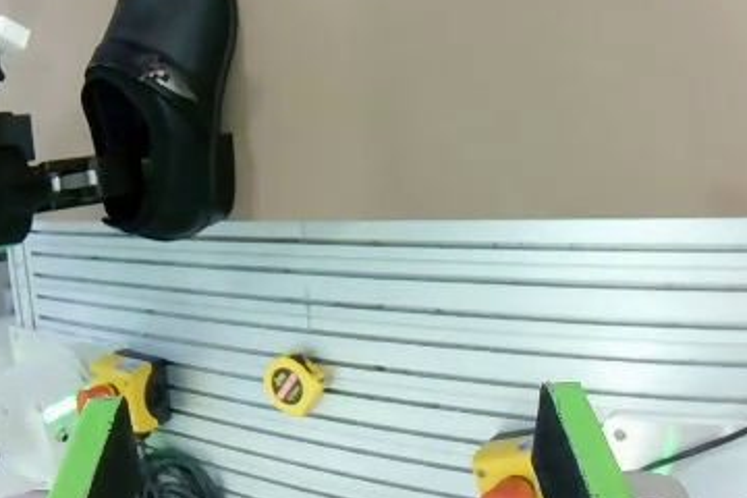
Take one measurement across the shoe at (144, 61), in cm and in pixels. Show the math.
Real size ≈ 10.0 cm
Opposite edges: (92, 61), (229, 63)
Size in the image = √((229 − 92)² + (63 − 61)²) = 137 px
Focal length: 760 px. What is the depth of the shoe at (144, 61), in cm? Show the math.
Depth = focal length × real size / size in the image = 760 × 10.0 / 137 = 55.5 cm
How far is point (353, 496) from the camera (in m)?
0.739
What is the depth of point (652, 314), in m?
0.548
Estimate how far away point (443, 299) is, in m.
0.653
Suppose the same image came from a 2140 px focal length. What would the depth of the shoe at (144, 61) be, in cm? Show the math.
Depth = focal length × real size / size in the image = 2140 × 10.0 / 137 = 156.2 cm
